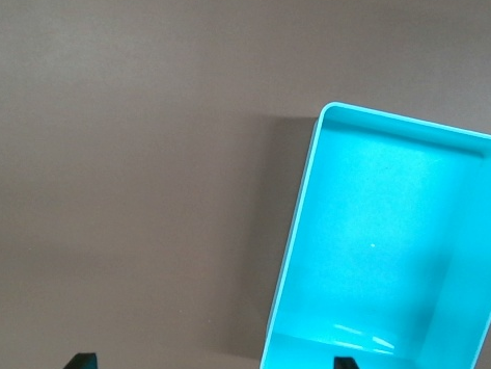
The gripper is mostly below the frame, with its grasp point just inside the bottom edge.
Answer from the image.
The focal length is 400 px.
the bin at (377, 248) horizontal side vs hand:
right
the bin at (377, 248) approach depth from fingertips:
0.36 meters
